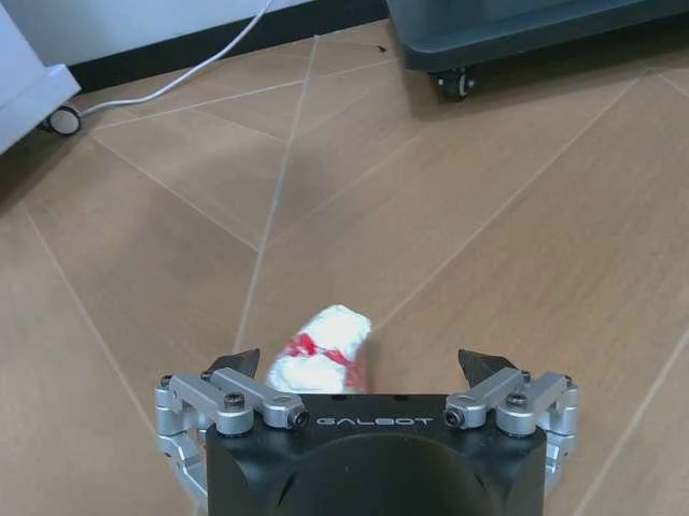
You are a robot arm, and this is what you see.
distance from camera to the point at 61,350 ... 0.335 m.
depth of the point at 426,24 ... 0.439 m.
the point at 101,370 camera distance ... 0.310 m.
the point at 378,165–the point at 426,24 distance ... 0.160 m.
